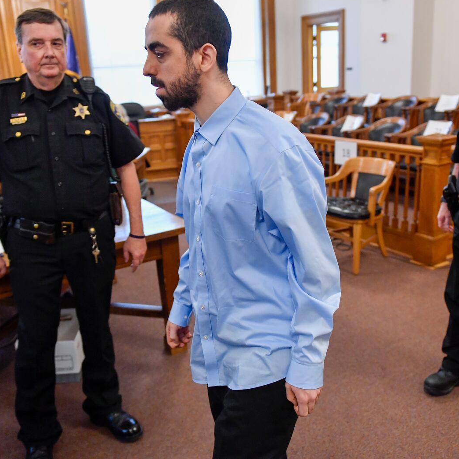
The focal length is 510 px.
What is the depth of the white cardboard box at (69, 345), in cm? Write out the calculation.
Endpoints: (69, 308), (69, 382)
Actual size: about 37.2 cm
Size in pixels = 382 - 308 = 74 px
Depth = focal length * actual size / size in pixels = 510 * 37.2 / 74 = 256.4 cm
